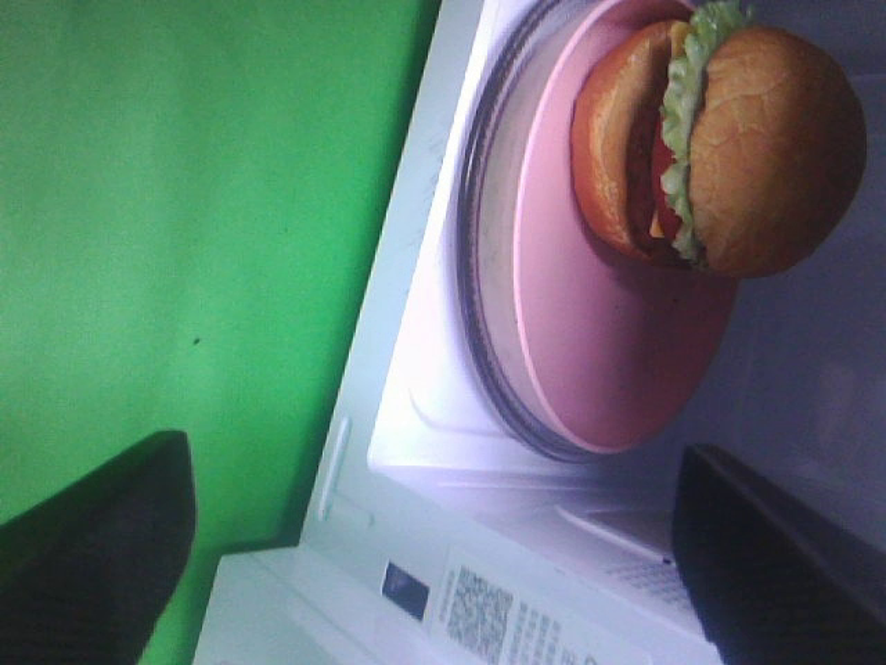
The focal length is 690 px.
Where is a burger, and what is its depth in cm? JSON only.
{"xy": [717, 139], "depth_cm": 26.2}
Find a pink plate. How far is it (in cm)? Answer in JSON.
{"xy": [604, 338], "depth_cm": 33.7}
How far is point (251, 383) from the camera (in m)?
0.26
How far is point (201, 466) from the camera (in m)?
0.25
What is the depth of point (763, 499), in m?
0.10
